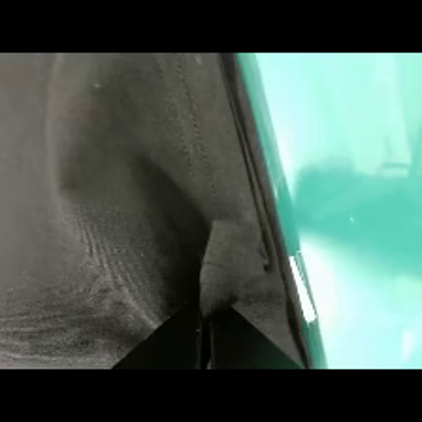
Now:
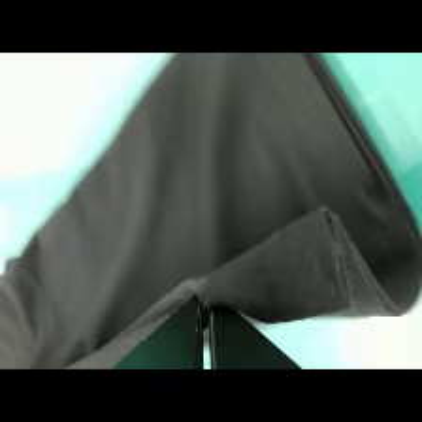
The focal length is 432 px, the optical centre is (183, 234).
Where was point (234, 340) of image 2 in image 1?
on the gripper
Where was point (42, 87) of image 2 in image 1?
out of view
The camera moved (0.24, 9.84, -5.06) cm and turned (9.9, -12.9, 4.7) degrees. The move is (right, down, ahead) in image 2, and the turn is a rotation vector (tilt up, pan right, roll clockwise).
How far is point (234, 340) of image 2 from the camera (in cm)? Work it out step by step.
In image 1: it moves with the camera, so can't triangulate
Estimated depth ≈ 12.1 cm
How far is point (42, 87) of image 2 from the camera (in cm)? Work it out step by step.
In image 1: out of view, so can't triangulate
Estimated depth ≈ 36.8 cm
